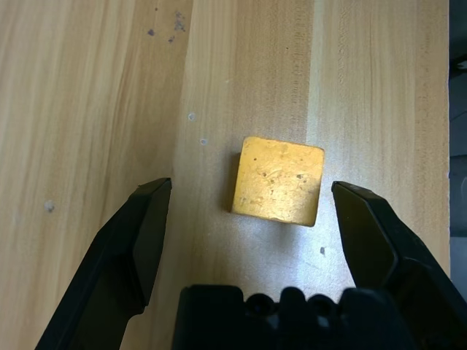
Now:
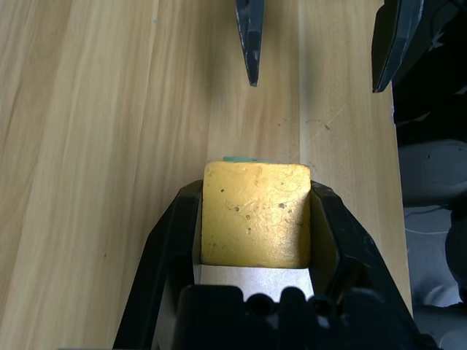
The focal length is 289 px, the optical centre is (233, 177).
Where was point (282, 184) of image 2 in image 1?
moved
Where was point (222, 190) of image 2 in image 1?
moved
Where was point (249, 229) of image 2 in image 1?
moved
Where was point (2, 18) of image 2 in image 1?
out of view
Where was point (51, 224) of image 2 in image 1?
out of view
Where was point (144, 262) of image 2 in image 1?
on the gripper
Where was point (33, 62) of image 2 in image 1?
out of view
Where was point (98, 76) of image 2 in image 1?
out of view
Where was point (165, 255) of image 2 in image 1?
on the gripper
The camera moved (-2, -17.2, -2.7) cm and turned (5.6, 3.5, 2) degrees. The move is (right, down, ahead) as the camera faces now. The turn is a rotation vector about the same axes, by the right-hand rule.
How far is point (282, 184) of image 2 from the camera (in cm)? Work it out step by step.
Match in image 1: it moved, so can't triangulate
Depth by eye ~ 10.7 cm
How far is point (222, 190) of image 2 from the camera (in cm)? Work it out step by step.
Match in image 1: it moved, so can't triangulate
Depth by eye ~ 10.6 cm
